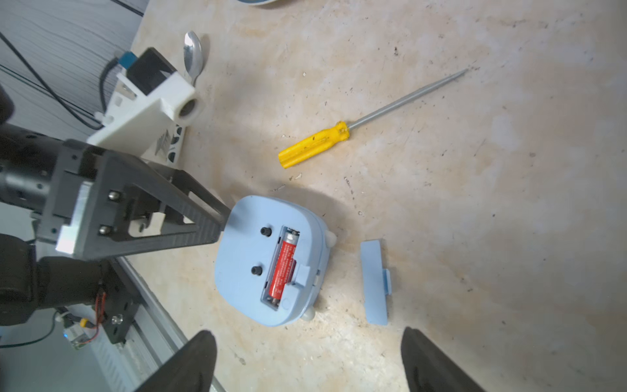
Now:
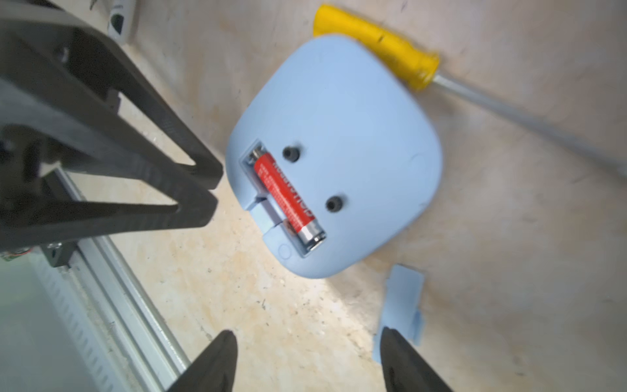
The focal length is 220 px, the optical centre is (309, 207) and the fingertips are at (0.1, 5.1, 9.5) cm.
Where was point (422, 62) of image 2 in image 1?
[338, 127]
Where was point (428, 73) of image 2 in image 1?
[344, 128]
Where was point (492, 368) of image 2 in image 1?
[450, 294]
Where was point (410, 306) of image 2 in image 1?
[379, 268]
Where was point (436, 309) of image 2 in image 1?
[397, 263]
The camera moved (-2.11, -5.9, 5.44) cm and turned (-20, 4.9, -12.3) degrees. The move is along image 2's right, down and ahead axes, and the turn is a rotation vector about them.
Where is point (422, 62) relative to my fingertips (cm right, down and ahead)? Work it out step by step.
In image 1: (338, 127)
Lens distortion: small
Corrected for the turn = (338, 127) rotated by (20, -4.9, 12.3) degrees = (352, 34)
Shift in x = 352 - 422 = -70 px
Pixels from centre = 352 - 309 = 43 px
Depth = (focal length × move right - pixels from centre × move ahead) / shift = (220 × (-2.11) - 43 × 5.44) / (-70) = (-464.2 - 233.92) / (-70) = -698.12 / (-70) = 10.0 cm
Right of the camera ≈ 5.2 cm
Down from the camera ≈ -6.2 cm
Offset = (right, down, depth) - fingertips = (5.2, -6.2, 10.0) - (0.1, 5.1, 9.5) = (5.1, -11.3, 0.5) cm
Between the fingers? no
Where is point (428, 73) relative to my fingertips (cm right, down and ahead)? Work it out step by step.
In image 1: (344, 128)
Lens distortion: small
Corrected for the turn = (344, 128) rotated by (20, -4.9, 12.3) degrees = (359, 37)
Shift in x = 359 - 428 = -69 px
Pixels from centre = 359 - 309 = 50 px
Depth = (focal length × move right - pixels from centre × move ahead) / shift = (220 × (-2.11) - 50 × 5.44) / (-69) = (-464.2 - 272) / (-69) = -736.2 / (-69) = 10.7 cm
Right of the camera ≈ 5.8 cm
Down from the camera ≈ -6.1 cm
Offset = (right, down, depth) - fingertips = (5.8, -6.1, 10.7) - (0.1, 5.1, 9.5) = (5.7, -11.2, 1.2) cm
Between the fingers? no
